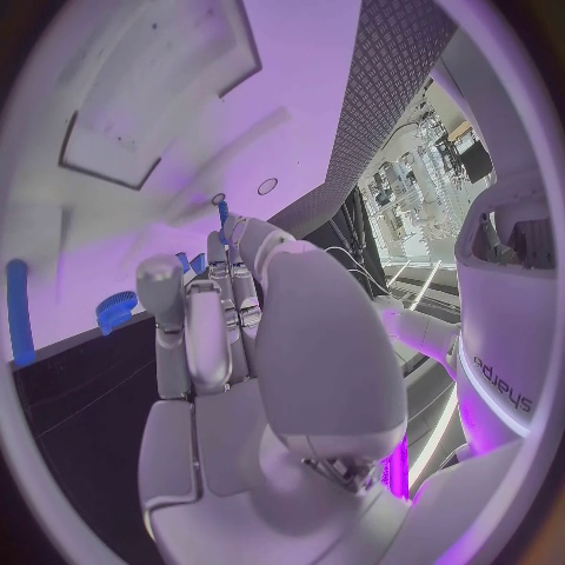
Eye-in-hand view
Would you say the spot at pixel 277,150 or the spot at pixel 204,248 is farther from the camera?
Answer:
the spot at pixel 204,248
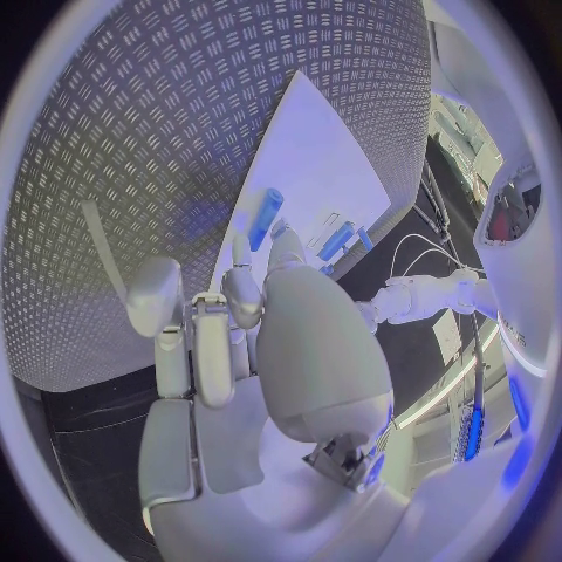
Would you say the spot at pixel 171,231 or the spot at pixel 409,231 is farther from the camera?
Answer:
the spot at pixel 409,231
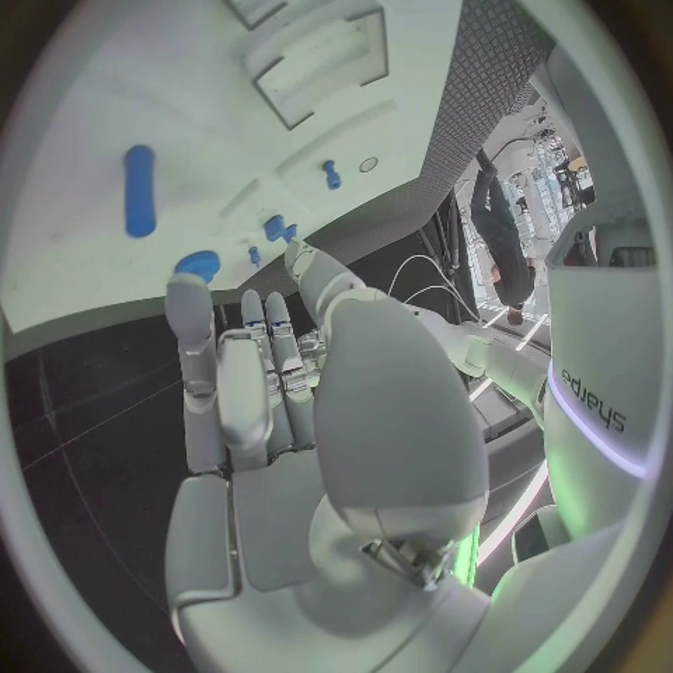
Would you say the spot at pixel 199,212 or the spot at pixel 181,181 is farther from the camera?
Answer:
the spot at pixel 199,212
